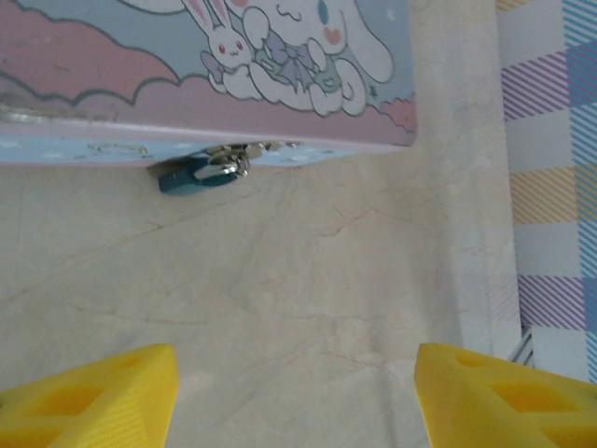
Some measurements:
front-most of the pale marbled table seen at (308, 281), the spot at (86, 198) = The spot at (86, 198)
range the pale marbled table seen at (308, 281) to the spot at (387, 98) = 4.6 inches
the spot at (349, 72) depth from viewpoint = 5.4 inches
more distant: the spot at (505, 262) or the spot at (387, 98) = The spot at (505, 262)
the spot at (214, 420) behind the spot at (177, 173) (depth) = 1.1 inches
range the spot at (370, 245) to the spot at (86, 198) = 7.8 inches
